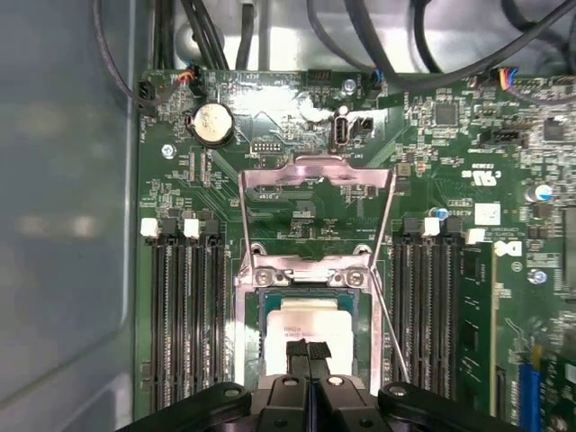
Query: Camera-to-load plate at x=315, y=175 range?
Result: 0.181 m
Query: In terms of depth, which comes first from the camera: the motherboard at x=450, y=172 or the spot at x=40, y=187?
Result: the spot at x=40, y=187
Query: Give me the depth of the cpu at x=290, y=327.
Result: 0.179 m
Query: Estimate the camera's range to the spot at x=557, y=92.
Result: 0.191 m
